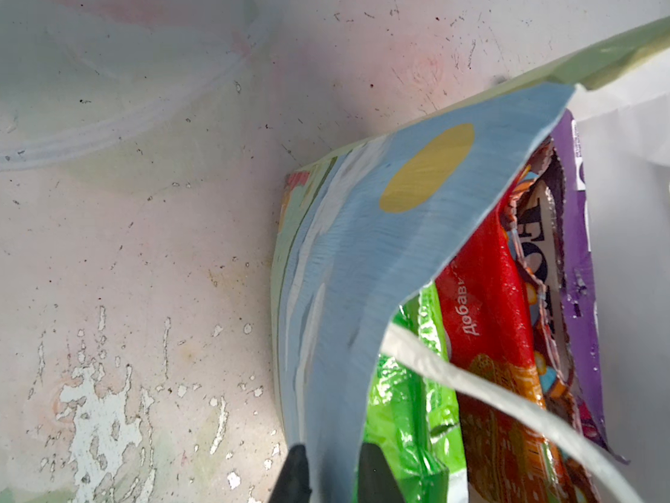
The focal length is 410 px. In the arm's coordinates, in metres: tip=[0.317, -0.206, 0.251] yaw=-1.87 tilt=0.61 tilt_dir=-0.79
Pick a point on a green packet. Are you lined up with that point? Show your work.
Green packet: at (425, 479)
Where the gripper would land, going straight down: (332, 450)
Gap right in the picture ≈ 0.048 m
Gap up in the picture ≈ -0.034 m
Picture right, in the arm's axes = (cos(yaw), sin(yaw)) = (cos(-1.87), sin(-1.87)) = (-0.295, -0.956)
Picture up, in the arm's axes = (-sin(yaw), cos(yaw)) = (0.956, -0.295)
Move = gap right × picture right + gap up × picture up = 0.048 × (-0.295, -0.956) + (-0.034) × (0.956, -0.295) = (-0.047, -0.036) m
Goal = tip + move = (0.317, -0.206) + (-0.047, -0.036) = (0.270, -0.242) m
Distance to move = √((-0.047)² + (-0.036)²) = 0.059 m
Lined up (within 0.02 m)? 0.059 ≥ 0.02, so no
